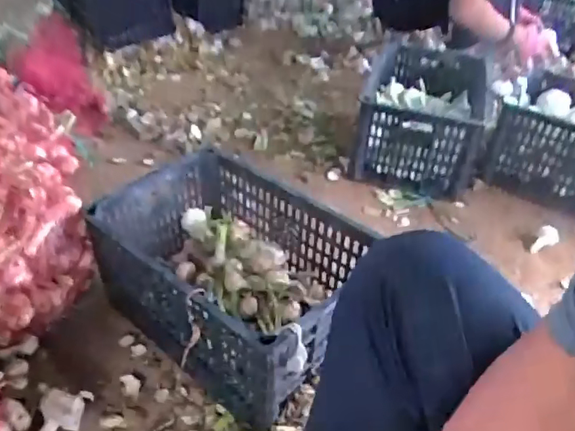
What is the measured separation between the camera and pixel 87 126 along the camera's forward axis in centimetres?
155.8

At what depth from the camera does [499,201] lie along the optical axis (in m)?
1.342

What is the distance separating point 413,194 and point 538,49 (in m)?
1.013

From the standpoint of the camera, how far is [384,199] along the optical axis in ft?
4.303

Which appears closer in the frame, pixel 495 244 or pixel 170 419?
pixel 170 419

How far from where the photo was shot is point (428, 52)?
1.993m

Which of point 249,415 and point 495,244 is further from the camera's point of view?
point 495,244

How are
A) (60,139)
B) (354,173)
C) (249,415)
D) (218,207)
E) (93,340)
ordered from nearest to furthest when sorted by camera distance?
(249,415) < (93,340) < (218,207) < (60,139) < (354,173)

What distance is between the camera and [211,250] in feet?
3.436

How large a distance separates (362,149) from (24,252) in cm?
85.0

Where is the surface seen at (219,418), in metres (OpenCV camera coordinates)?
(-0.110, 0.328, 0.821)

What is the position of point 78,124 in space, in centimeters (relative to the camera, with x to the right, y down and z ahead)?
(-64.0, -27.6, 156.7)

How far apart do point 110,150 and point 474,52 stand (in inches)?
48.45

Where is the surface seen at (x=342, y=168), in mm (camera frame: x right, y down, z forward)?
(147, -127, 1414)

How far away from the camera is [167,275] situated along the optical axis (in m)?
0.761

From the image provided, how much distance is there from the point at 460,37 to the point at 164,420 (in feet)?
5.203

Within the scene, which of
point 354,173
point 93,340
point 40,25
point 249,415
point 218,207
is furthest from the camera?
point 40,25

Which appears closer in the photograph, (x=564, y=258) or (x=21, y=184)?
(x=21, y=184)

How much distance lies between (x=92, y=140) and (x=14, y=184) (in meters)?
0.743

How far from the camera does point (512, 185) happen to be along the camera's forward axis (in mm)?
1361

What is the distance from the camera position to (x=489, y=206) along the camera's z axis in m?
1.323

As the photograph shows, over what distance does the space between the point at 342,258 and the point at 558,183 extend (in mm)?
720

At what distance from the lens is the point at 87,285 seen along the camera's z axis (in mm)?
1003
